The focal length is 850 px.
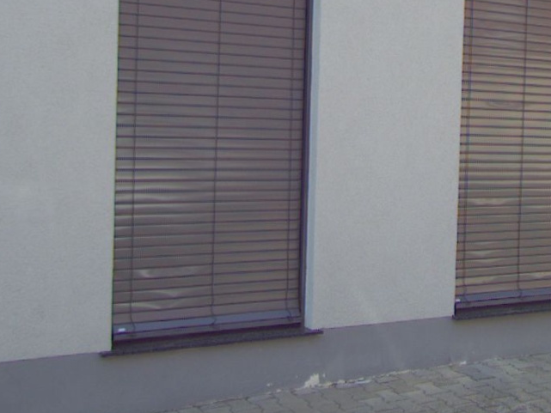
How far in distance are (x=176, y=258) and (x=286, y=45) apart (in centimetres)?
133

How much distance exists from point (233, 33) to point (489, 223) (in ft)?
7.15

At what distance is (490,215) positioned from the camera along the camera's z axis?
5.66 meters

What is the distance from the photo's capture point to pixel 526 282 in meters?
5.76

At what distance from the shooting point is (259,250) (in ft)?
16.1

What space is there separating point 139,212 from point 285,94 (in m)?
1.08

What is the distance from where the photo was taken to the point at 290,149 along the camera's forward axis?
195 inches

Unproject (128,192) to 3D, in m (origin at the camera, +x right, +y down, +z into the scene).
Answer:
(-0.77, -0.07, 4.52)

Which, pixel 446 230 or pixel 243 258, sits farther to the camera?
pixel 446 230

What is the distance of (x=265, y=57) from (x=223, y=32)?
0.93ft

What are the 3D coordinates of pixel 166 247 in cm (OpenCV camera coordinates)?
(-59, 21, 466)

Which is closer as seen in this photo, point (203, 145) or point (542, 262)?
point (203, 145)

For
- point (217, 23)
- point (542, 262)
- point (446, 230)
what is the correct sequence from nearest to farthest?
point (217, 23) → point (446, 230) → point (542, 262)

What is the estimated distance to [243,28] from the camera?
15.5ft

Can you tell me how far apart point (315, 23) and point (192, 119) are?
89cm

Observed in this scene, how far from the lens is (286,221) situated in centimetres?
495

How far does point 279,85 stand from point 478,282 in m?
1.91

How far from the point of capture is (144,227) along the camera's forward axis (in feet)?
15.0

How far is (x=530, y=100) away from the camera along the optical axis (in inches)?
226

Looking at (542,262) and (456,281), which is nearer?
(456,281)

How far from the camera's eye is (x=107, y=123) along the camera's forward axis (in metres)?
4.41

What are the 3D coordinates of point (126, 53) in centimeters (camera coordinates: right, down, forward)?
(-78, -77, 442)

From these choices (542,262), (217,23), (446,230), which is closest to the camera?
(217,23)
